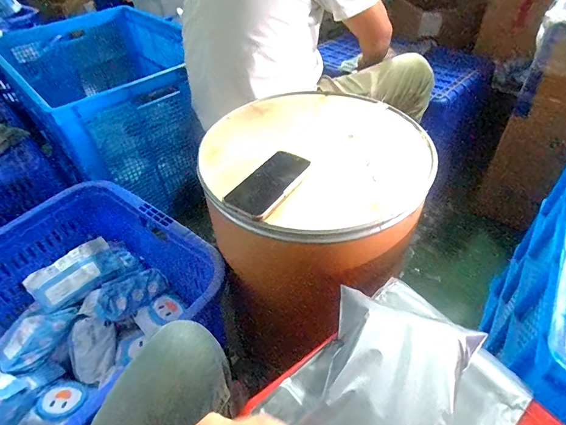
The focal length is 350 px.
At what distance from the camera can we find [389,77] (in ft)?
3.087

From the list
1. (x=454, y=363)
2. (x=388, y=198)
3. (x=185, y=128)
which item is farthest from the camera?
(x=185, y=128)

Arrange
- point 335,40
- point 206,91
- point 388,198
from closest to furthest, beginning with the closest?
point 388,198 < point 206,91 < point 335,40

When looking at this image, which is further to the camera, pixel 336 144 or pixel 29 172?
pixel 29 172

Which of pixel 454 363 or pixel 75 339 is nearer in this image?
pixel 454 363

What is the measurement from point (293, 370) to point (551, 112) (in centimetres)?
103.7

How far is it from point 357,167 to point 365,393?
14.55 inches

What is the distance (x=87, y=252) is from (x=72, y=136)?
1.300ft

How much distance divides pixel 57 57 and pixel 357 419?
7.410ft

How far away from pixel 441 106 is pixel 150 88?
0.932 metres

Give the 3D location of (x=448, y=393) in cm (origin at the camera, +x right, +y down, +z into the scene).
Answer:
(14.7, 16.0, 31.4)

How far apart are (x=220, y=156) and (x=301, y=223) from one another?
22.3 cm

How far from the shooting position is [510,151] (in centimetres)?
108.9

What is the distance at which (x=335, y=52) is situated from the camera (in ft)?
5.017

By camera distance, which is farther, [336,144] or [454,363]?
[336,144]

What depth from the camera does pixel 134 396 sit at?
0.396 metres

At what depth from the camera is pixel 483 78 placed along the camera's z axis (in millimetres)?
1319

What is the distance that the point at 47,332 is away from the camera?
85.5 cm

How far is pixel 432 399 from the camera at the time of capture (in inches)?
12.18

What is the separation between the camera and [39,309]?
0.862m

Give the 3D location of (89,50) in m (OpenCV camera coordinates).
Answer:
(-0.987, -0.826, 1.811)

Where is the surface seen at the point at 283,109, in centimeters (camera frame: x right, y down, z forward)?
(0.1, -21.5, 74.2)

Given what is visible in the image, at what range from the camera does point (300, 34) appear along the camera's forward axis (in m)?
0.910
